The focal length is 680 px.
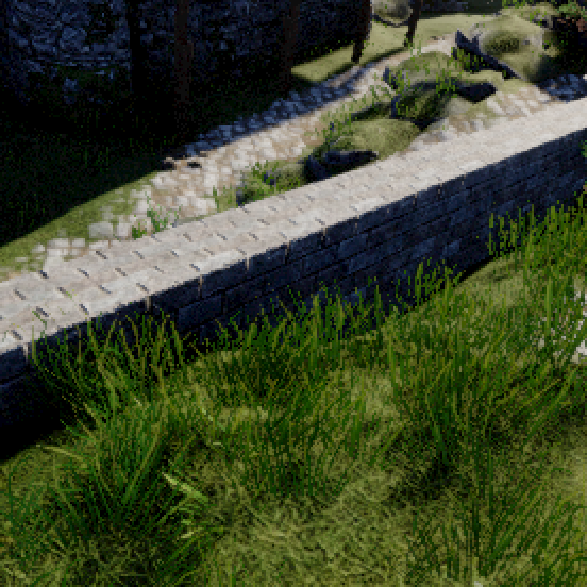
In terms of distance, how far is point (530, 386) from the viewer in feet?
10.9

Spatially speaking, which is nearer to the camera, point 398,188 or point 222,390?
point 222,390

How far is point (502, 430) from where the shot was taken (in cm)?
343

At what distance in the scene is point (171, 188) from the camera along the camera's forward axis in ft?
46.3

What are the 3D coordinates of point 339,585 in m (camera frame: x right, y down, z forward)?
(0.19, 1.21, 2.65)

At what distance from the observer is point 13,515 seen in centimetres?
276

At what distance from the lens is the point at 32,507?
2515mm

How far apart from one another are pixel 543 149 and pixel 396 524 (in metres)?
5.46

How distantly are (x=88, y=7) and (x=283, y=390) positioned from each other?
13884 millimetres

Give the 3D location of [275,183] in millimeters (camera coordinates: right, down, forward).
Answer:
(-238, -1809, 12819)

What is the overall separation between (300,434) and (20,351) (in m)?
1.49

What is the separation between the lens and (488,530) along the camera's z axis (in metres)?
2.72

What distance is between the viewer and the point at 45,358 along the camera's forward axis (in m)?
3.70

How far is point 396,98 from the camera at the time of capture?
15112 millimetres

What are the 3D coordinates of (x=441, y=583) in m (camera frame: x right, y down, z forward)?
(0.62, 1.22, 2.65)

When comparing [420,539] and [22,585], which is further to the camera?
[420,539]

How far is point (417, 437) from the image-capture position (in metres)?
3.33

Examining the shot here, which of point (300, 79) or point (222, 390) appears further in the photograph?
point (300, 79)

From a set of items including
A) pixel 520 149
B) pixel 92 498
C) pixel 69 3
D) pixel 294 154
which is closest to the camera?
pixel 92 498

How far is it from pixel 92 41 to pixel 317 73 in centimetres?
732

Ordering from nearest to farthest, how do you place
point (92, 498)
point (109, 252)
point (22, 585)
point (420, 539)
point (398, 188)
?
1. point (22, 585)
2. point (92, 498)
3. point (420, 539)
4. point (109, 252)
5. point (398, 188)

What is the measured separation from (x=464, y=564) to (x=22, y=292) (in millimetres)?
2703

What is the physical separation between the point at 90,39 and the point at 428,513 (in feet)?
48.0
